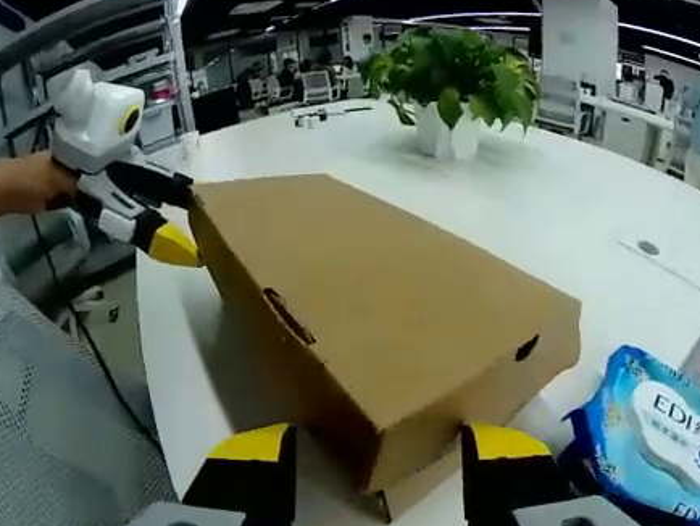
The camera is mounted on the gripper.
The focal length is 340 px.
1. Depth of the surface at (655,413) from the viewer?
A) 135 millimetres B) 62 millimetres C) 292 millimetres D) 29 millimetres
A
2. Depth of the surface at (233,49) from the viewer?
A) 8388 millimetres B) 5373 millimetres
B
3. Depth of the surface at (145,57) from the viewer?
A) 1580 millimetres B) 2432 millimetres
B
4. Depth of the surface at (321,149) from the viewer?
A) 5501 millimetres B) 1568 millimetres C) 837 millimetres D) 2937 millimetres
C
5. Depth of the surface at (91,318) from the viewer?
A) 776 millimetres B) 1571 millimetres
B
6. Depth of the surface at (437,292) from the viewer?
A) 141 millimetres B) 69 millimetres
A
